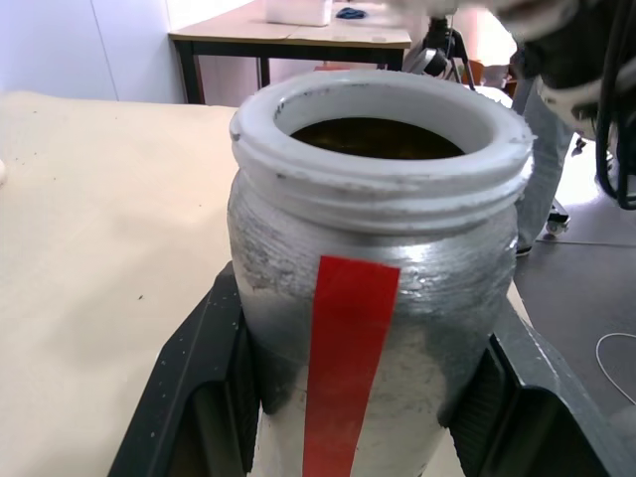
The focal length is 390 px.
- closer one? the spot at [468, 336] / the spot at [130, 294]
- The spot at [468, 336] is closer.
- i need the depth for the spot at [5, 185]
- Close to 0.372 m.
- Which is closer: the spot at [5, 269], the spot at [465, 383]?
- The spot at [465, 383], I think.
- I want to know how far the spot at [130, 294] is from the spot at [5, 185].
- It comes to 0.232 m.
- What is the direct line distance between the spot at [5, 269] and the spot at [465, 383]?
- Estimated: 0.321 m.
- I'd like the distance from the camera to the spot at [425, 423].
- Its depth is about 0.066 m.
